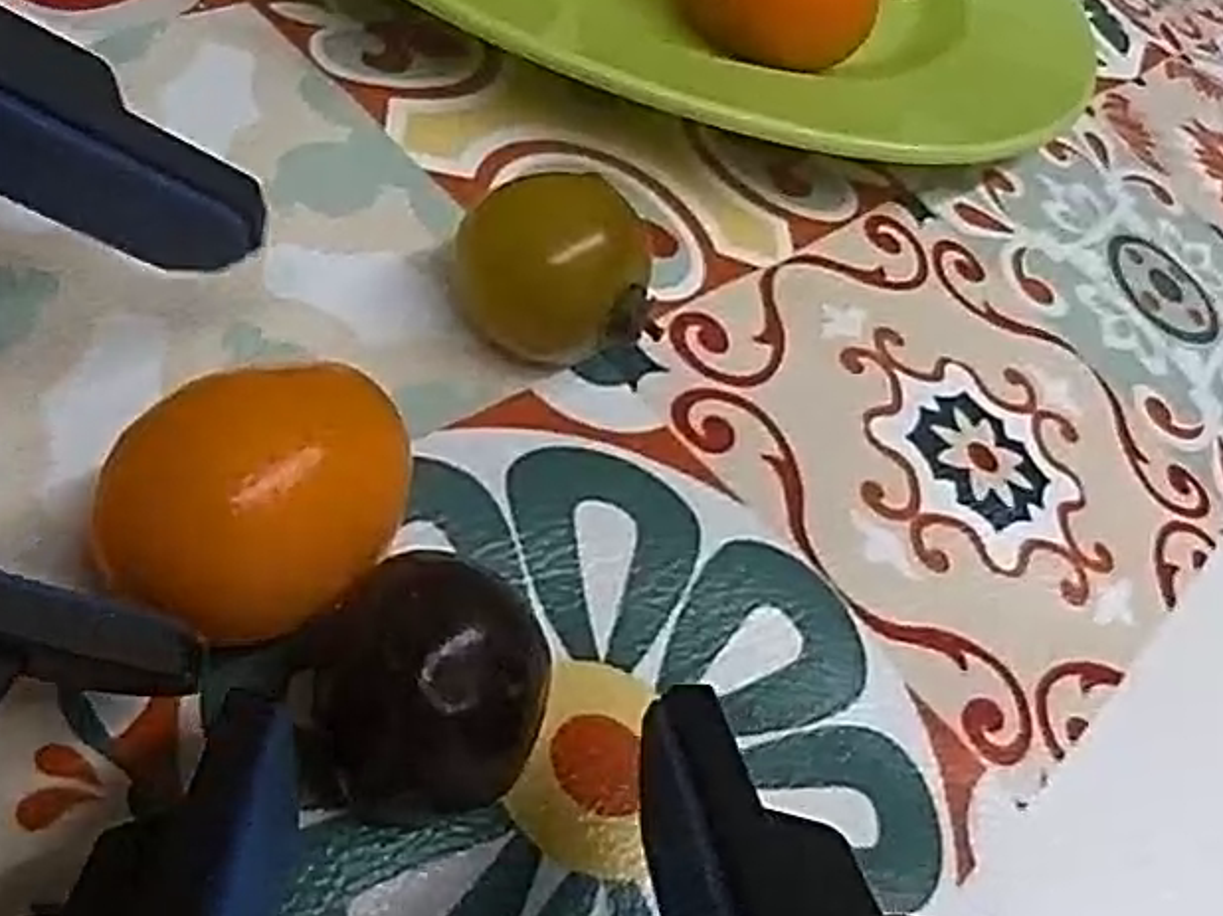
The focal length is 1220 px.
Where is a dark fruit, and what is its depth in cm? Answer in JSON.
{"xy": [434, 677], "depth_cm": 11.8}
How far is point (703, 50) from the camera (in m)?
0.236
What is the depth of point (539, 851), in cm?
13.1
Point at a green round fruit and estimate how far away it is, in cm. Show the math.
Pixel: (553, 262)
Edge pixels: (480, 341), (622, 193)
Apparent span = sqrt((622 - 480)**2 + (341 - 193)**2) = 205 px
Actual span ~ 2.9 cm
Distance from the camera = focal length * actual span / apparent span = 1220 * 2.9 / 205 = 17.3 cm
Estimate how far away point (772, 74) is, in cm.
22.1
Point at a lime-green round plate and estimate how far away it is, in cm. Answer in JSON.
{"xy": [968, 109], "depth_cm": 22.3}
